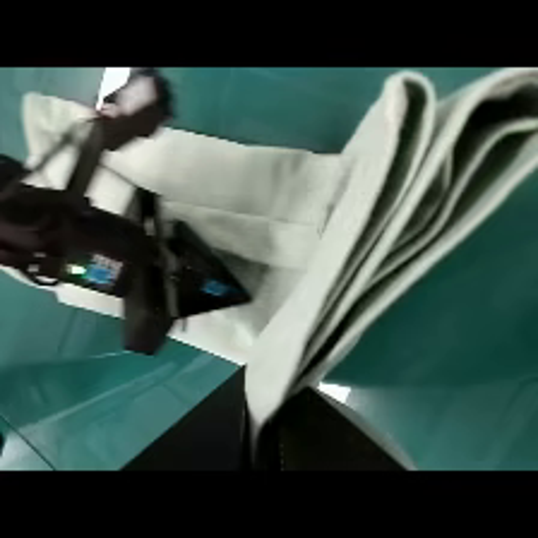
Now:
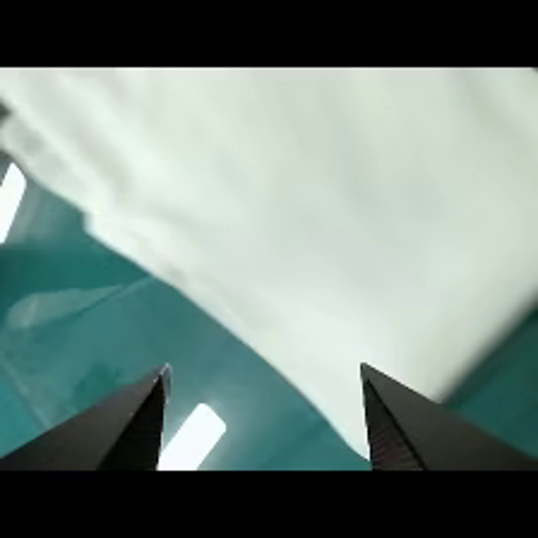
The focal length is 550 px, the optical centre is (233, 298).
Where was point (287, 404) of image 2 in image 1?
[200, 372]
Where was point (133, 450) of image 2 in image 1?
on the gripper
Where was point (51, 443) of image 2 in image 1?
on the gripper
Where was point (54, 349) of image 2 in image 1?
[49, 402]
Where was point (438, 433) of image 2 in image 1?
on the gripper
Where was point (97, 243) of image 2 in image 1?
[71, 312]
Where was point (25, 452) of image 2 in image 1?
on the gripper
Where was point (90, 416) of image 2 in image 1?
on the gripper
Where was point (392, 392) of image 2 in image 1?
on the gripper
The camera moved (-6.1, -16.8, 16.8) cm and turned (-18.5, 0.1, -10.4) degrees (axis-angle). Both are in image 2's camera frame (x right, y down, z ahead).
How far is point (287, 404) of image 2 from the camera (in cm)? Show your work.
Same point in image 1: (200, 372)
Lens distortion: small
Without the rotation = (200, 372) rotated by (18.5, -0.1, 10.4) degrees = (202, 186)
Parallax in y = 186 - 404 = -218 px
Pixels from centre = 186 - 298 = -112 px
Depth = (focal length * move down - pixels from centre * move ahead) / parallax = (550 * (-16.8) - (-112) * 16.8) / (-218) = (-9240 - (-1881.6)) / (-218) = -7358.4 / (-218) = 33.8 cm
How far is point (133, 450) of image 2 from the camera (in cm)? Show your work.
Same point in image 1: it moves with the camera, so can't triangulate
Depth by eye: about 13.7 cm
